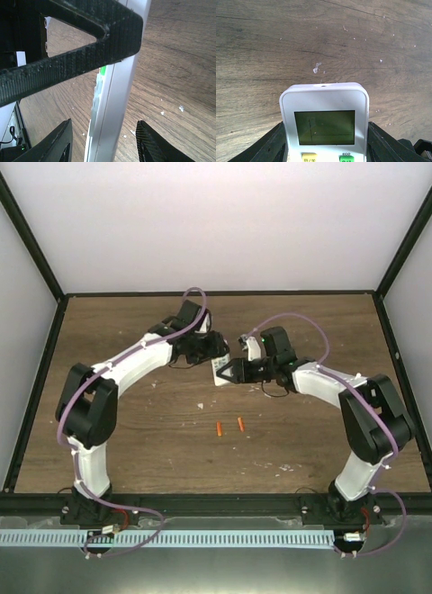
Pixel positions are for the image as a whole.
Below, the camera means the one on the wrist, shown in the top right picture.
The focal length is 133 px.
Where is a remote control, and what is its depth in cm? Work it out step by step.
Pixel: (324, 118)
Edge pixels: (283, 122), (367, 122)
Size in pixels = 367 − 283 = 84 px
Physical size ≈ 5.3 cm
Depth = focal length × physical size / size in pixels = 133 × 5.3 / 84 = 8.4 cm
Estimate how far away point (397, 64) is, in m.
0.353
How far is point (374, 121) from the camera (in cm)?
30.8
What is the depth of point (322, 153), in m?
0.090
